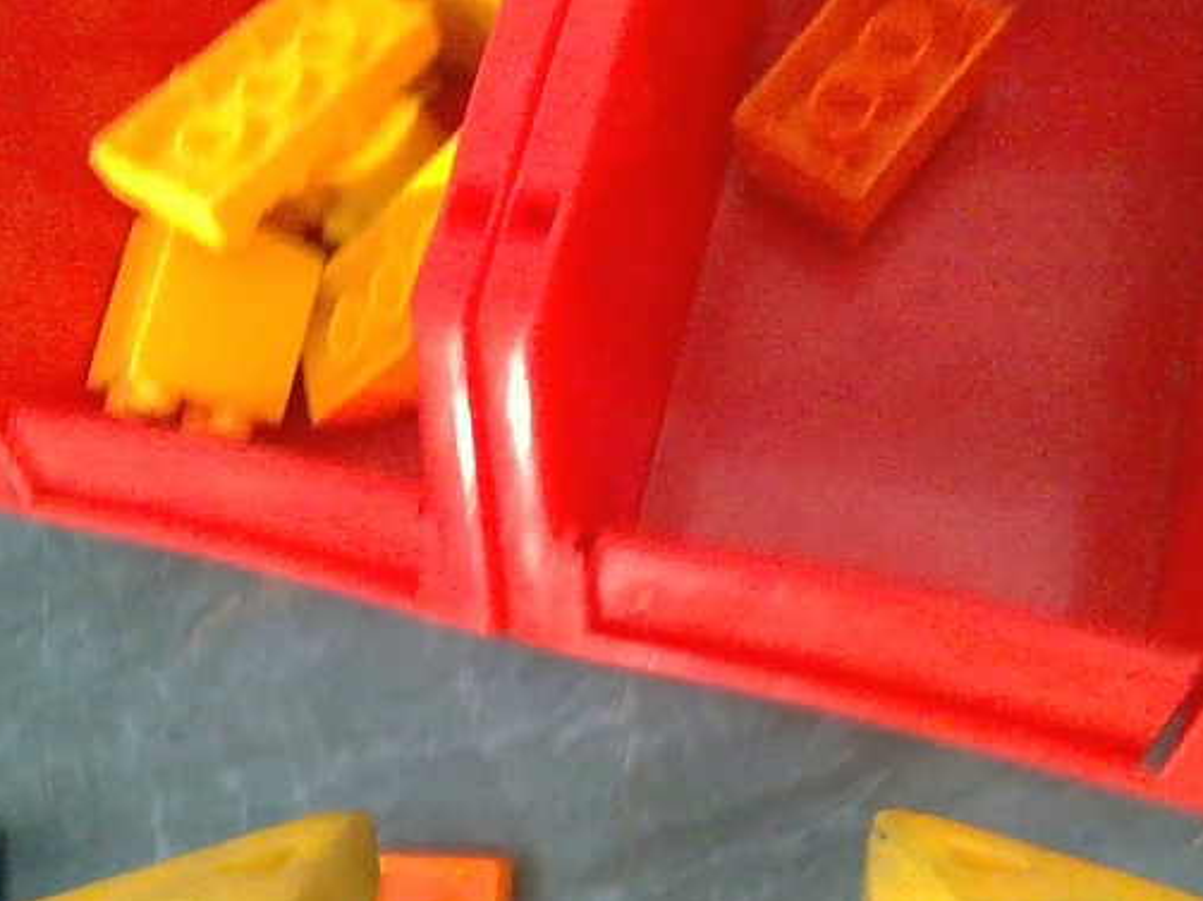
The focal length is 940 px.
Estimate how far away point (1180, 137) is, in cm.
18.8
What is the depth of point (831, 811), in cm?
17.7
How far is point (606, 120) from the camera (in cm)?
13.2
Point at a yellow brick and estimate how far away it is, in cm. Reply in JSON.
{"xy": [240, 125], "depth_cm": 17.5}
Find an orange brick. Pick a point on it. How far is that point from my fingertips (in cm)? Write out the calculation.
Where the fingertips would meet: at (623, 857), depth ~ 9.3 cm
Orange brick: at (845, 118), depth ~ 18.6 cm
Forward = object depth - fingertip depth = 18.6 - 9.3 = 9.3 cm
Right of the fingertips ~ 4.5 cm
Down from the fingertips ~ -11.3 cm
Distance = sqrt(forward**2 + right**2 + down**2) = sqrt(9.3**2 + 4.5**2 + (-11.3)**2) = 15.3 cm
